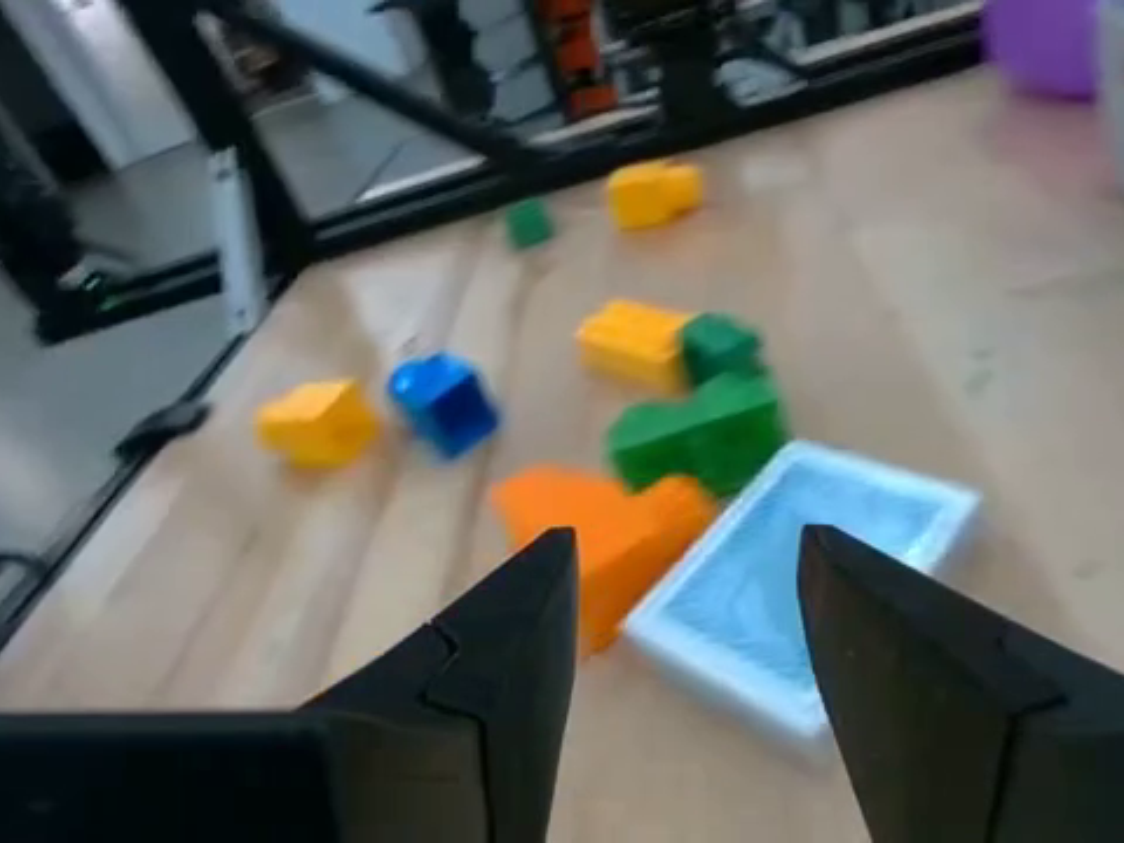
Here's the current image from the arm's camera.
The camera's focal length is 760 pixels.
(1) Looking at a see-through print of this image from the printed side, is the green brick seen at [691, 434] to the left or right of the blue brick seen at [443, 401]?
Options: left | right
Solution: right
(2) If this photo were rotated 90 degrees counterclockwise, would the green brick seen at [691, 434] end up above or below the blue brick seen at [443, 401]?
Options: below | above
Solution: above
